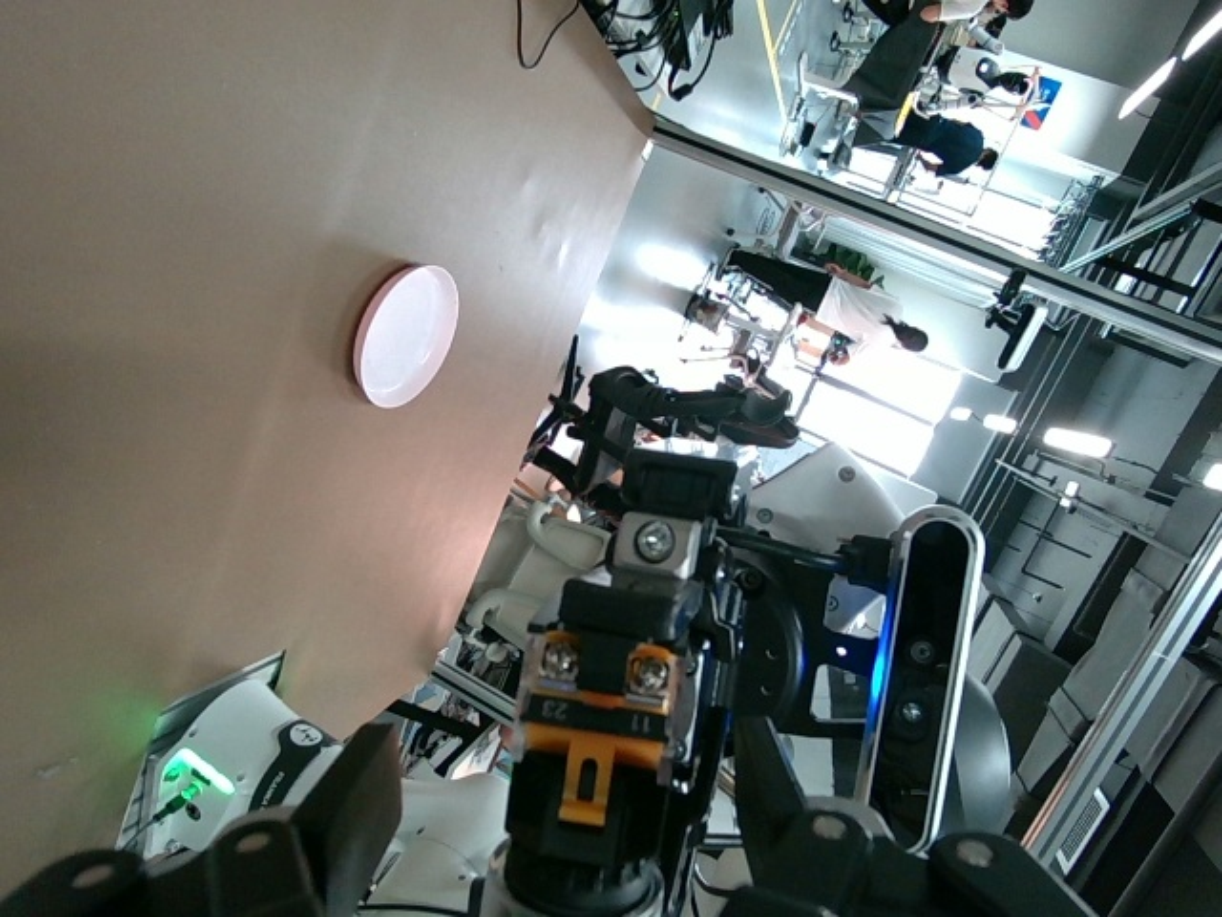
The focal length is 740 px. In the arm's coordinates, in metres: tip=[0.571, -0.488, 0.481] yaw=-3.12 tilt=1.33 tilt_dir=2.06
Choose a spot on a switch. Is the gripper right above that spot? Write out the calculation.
Switch: at (602, 738)
Spot straight below the gripper: (570, 746)
Error right in the image ≈ 0.003 m
Error up in the image ≈ 0.023 m
Image right, in the arm's axes = (cos(yaw), sin(yaw)) = (cos(-3.12), sin(-3.12)) = (-1.000, -0.022)
Image up, in the arm's axes = (-sin(yaw), cos(yaw)) = (0.022, -1.000)
Move = error right × image right + error up × image up = 0.003 × (-1.000, -0.022) + 0.023 × (0.022, -1.000) = (-0.002, -0.023) m
Target = tip + move = (0.571, -0.488) + (-0.002, -0.023) = (0.569, -0.511) m
Length of the move = √((-0.002)² + (-0.023)²) = 0.023 m
Lined up (within 0.02 m)? 0.023 ≥ 0.02, so no
